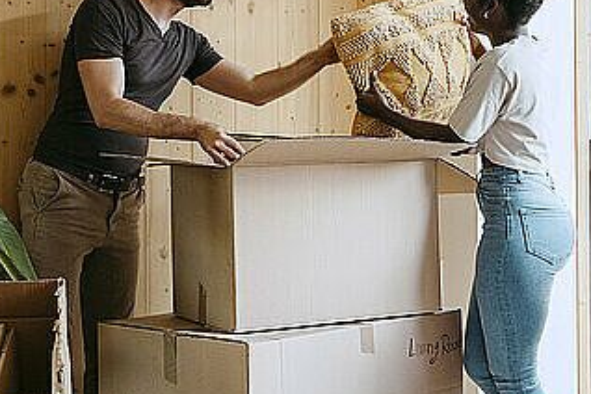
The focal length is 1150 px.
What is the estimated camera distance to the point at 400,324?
2.52m

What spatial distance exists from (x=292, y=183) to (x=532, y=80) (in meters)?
0.60

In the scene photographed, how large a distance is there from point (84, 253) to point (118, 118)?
458mm

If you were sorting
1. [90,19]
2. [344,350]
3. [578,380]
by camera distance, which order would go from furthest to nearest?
[578,380], [90,19], [344,350]

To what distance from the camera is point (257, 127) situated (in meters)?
3.63

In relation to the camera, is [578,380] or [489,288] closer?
[489,288]

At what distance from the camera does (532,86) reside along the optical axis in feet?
8.34

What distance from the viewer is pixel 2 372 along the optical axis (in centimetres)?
157

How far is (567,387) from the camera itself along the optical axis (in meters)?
3.55

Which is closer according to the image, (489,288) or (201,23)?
(489,288)

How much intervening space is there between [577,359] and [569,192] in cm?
52

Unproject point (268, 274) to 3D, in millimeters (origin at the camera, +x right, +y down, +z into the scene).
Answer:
(-54, 156, 2365)

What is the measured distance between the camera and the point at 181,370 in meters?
2.43

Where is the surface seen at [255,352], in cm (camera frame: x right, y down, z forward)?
(-8, 30, 226)

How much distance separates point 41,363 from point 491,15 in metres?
1.32

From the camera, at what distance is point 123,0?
3.10 meters

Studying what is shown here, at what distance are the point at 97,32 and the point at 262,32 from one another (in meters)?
0.74

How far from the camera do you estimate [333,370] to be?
2.40 m

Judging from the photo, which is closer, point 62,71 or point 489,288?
point 489,288

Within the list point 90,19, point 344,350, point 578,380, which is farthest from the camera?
point 578,380

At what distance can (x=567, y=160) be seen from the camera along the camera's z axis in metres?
3.52

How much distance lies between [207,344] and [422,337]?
51 cm

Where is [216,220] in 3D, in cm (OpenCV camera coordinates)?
(-16, 5, 239)
